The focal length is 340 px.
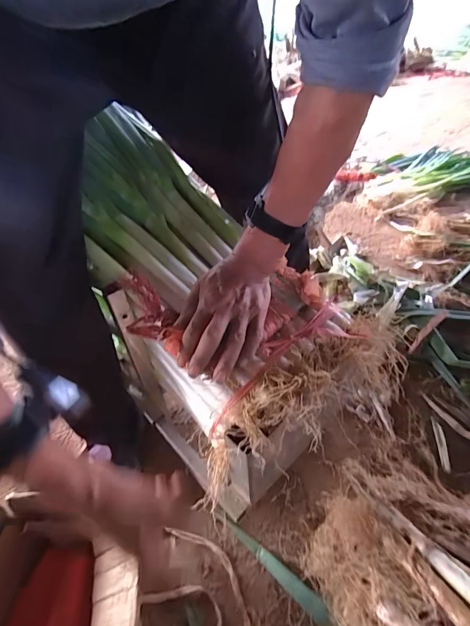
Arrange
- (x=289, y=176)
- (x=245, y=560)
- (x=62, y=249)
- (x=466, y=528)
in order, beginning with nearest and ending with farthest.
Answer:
1. (x=289, y=176)
2. (x=62, y=249)
3. (x=466, y=528)
4. (x=245, y=560)

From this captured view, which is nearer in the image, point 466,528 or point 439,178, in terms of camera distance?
point 466,528

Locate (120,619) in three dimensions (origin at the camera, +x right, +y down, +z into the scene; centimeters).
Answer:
(-14.7, 39.5, 43.8)

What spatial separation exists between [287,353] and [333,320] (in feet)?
0.342

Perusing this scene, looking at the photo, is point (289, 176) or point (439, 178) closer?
point (289, 176)

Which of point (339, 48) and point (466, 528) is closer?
point (339, 48)

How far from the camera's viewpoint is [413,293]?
108.1cm

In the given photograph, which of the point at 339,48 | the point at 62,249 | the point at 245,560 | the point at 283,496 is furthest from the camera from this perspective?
the point at 283,496

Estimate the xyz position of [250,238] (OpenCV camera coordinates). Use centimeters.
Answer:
(2.0, -9.7, 44.1)

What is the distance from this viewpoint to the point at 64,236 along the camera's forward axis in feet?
1.491

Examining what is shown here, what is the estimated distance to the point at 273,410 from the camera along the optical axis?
1.297ft

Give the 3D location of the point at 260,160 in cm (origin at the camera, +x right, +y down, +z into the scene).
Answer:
(4.5, -26.5, 58.9)

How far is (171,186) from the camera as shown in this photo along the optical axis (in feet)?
2.051

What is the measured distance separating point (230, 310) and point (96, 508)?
0.247 m

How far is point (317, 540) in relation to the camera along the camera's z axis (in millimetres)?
604

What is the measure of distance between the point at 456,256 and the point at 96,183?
122.9 cm

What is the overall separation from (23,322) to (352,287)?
3.274 ft

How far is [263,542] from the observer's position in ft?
2.074

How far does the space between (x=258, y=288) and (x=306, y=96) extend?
0.225 m

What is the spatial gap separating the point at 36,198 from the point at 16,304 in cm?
13.4

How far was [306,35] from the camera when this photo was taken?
29.4 cm

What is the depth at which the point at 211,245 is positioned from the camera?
58.7cm

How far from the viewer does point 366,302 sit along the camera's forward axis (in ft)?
3.469
